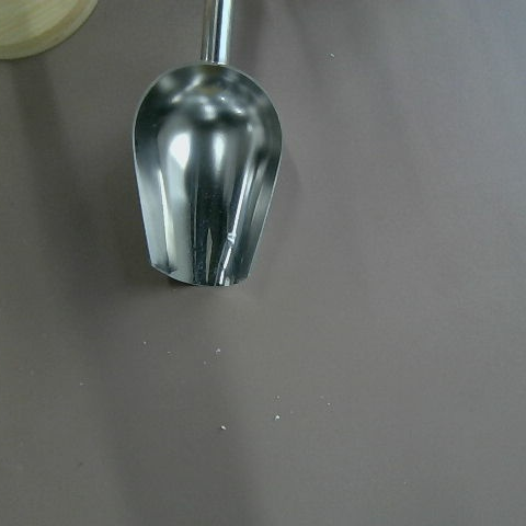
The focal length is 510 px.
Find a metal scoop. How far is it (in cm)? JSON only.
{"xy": [208, 137], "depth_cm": 33.9}
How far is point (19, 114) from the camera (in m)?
0.368
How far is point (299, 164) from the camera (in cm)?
37.0
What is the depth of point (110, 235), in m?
0.368
